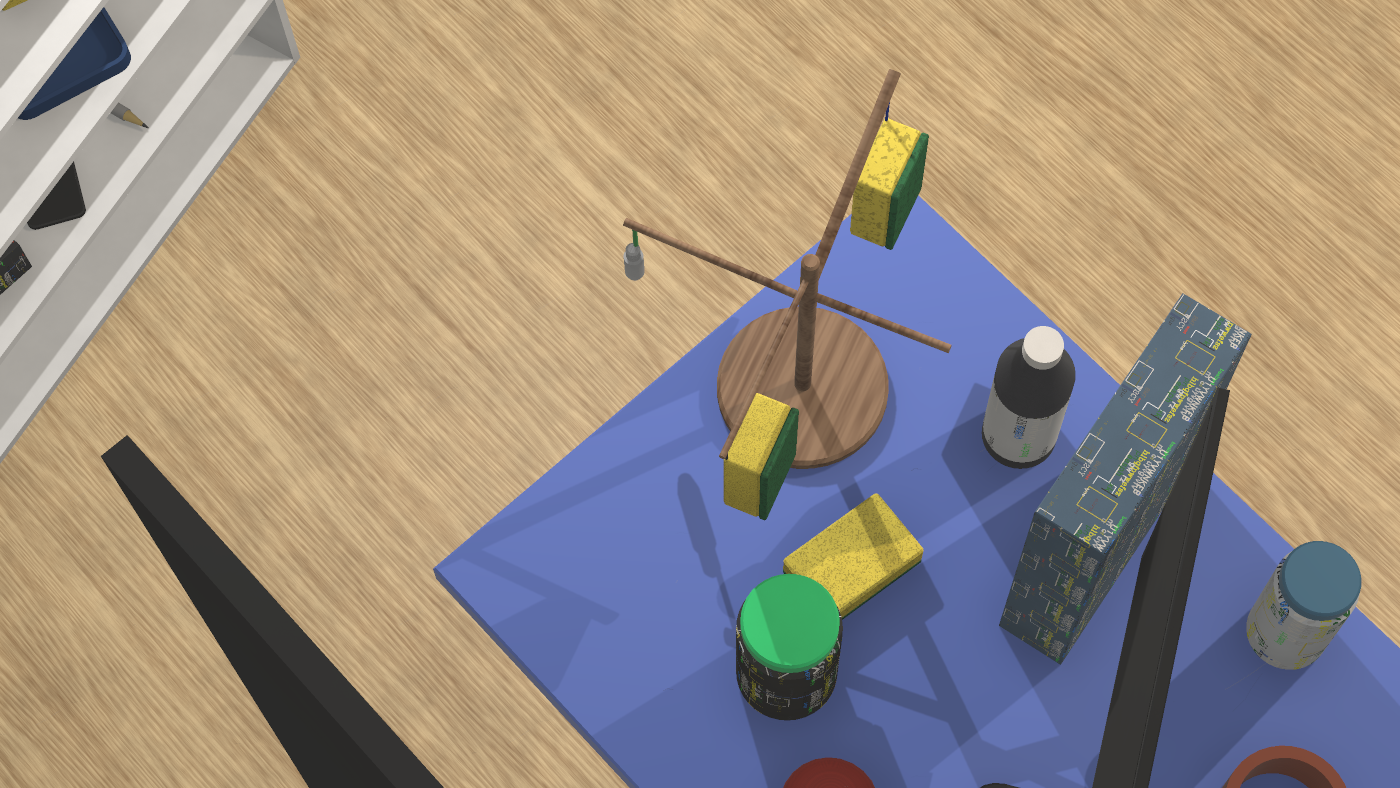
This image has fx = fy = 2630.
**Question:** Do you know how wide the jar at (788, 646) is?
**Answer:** 0.08 m wide.

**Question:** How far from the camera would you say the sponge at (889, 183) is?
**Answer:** I'd estimate 1.99 m.

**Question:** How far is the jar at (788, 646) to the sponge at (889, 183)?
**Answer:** Looks like 0.36 m.

